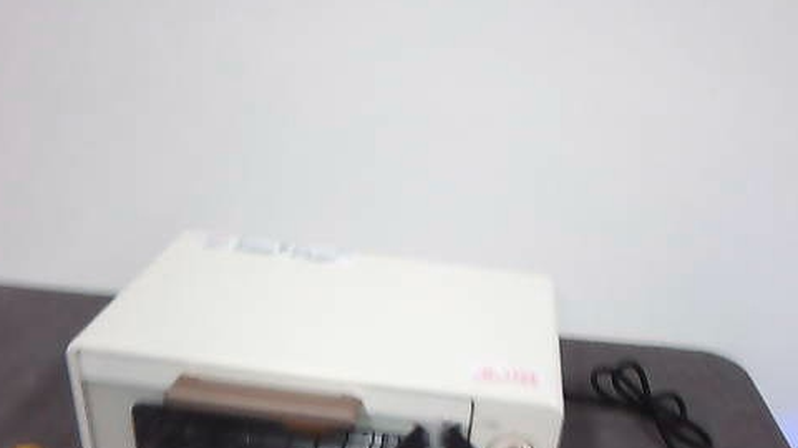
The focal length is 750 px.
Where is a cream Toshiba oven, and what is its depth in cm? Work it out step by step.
Location: (256, 374)
Endpoints: (70, 371), (558, 432)
Apparent span = sqrt((558 - 70)^2 + (432 - 371)^2) = 492 px
Physical span ≈ 35.4 cm
Depth = focal length * physical span / apparent span = 750 * 35.4 / 492 = 54.0 cm
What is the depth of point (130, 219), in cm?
94.5
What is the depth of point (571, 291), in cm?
98.0
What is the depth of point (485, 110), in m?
0.871
